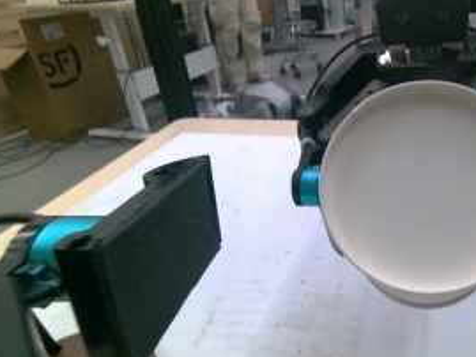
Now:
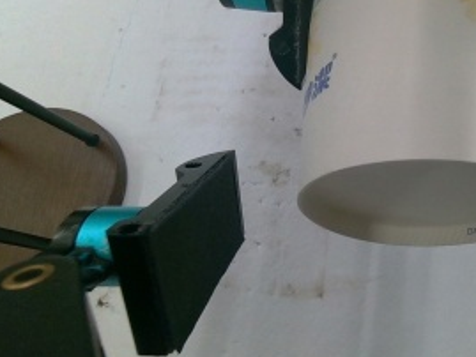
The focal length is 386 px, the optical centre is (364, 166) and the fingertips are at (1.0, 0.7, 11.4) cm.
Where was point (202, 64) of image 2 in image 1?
[248, 301]
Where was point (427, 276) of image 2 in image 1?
out of view
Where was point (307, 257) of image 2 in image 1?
out of view
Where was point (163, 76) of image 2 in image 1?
[214, 308]
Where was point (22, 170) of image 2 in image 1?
out of view
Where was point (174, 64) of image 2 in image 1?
[226, 299]
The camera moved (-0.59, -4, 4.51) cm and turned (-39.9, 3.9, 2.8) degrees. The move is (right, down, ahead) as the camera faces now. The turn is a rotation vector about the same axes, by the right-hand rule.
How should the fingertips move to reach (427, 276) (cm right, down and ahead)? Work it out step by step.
Match in image 1: out of view, so can't triangulate
Estimated depth ~ 21.2 cm
Right of the camera = (x - centre x) * depth / focal length = (427 - 364) * 21.2 / 386 = 3.5 cm
Down from the camera = (y - centre y) * depth / focal length = (276 - 166) * 21.2 / 386 = 6.0 cm
From the fingertips = (right, down, depth) - fingertips = (3.5, 6.0, 21.2) - (1.0, 0.7, 11.4) = (2.5, 5.3, 9.8) cm
Between the fingers? no
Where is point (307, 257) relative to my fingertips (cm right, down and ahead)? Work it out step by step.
Match in image 1: out of view, so can't triangulate
Estimated depth ~ 21.6 cm
Right of the camera = (x - centre x) * depth / focal length = (307 - 364) * 21.6 / 386 = -3.2 cm
Down from the camera = (y - centre y) * depth / focal length = (257 - 166) * 21.6 / 386 = 5.1 cm
From the fingertips = (right, down, depth) - fingertips = (-3.2, 5.1, 21.6) - (1.0, 0.7, 11.4) = (-4.2, 4.4, 10.2) cm
Between the fingers? no
